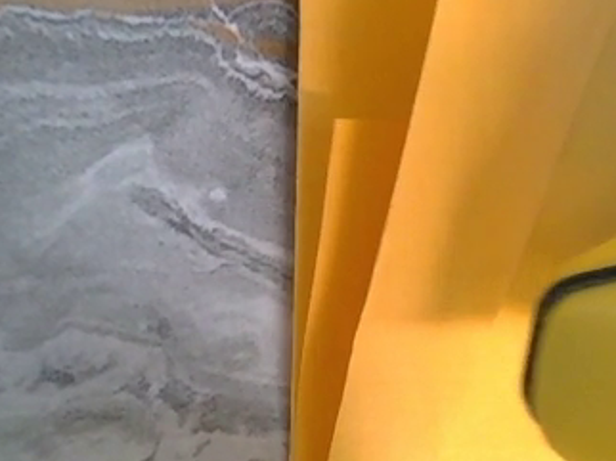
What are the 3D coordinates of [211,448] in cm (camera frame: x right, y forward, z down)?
(-1.1, 8.0, 2.4)

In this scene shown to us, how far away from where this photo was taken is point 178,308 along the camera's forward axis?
0.254 ft

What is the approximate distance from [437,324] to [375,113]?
0.03 m

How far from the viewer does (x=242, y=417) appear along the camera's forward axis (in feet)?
0.27

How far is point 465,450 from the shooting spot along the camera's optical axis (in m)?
0.10

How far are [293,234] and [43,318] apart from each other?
0.03 metres

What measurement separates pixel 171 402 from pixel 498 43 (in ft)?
0.19

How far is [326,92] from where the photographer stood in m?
0.08

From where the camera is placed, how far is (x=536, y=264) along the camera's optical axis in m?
0.10

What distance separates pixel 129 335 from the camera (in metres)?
0.07

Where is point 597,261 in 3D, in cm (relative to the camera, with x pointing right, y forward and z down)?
(3.1, 7.8, 0.3)

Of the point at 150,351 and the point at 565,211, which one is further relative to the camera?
the point at 565,211

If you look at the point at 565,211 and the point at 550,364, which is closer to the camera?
the point at 550,364

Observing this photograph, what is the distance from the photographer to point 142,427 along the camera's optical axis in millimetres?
76

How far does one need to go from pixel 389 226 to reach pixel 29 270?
0.04 m

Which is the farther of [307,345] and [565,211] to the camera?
[565,211]

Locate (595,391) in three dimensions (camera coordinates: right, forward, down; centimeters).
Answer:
(2.7, 6.8, 1.5)

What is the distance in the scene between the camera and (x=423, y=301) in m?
0.09

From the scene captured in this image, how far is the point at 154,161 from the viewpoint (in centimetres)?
7.5
